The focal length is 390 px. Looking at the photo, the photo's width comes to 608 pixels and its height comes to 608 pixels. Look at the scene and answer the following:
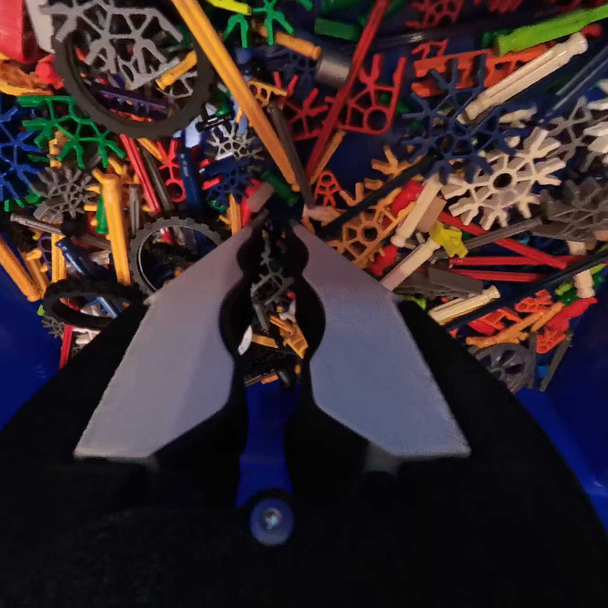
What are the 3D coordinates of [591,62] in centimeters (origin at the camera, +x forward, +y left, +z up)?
(11.3, -8.2, 7.1)

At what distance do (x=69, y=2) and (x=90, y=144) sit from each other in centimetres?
4.6

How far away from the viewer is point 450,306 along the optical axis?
0.175 meters

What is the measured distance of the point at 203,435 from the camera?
0.068 meters

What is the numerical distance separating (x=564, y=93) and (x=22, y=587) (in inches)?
6.42

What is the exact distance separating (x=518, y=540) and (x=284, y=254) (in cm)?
11.5

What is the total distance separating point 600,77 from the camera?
116 mm

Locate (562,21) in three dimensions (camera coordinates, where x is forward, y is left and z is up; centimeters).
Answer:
(10.6, -7.0, 7.8)

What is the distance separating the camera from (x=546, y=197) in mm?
142

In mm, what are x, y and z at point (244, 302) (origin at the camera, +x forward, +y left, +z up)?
(100, 16, 1)

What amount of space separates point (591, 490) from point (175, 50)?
9.33 inches

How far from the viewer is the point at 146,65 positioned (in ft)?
0.341

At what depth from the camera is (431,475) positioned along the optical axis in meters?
0.065

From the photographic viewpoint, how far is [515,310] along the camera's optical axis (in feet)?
0.612

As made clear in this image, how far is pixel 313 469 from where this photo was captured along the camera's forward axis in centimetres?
17.8

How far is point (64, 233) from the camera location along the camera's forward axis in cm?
14.2
